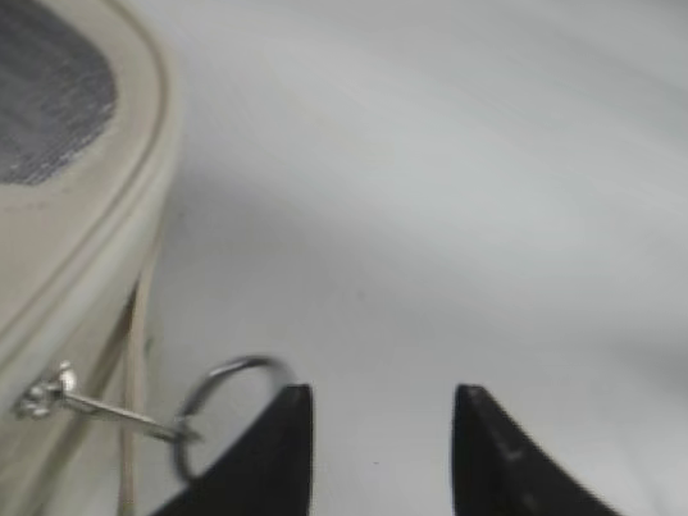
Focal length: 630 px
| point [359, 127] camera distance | 330 mm |
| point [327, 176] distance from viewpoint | 307 mm |
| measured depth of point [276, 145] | 311 mm |
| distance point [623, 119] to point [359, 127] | 165 mm |
